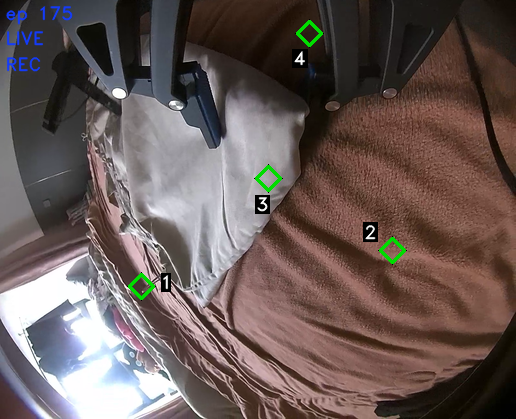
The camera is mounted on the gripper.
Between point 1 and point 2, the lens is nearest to point 2.
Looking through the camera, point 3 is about 114mm away.
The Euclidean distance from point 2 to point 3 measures 88mm.
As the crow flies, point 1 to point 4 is 877mm.
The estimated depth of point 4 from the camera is 84mm.
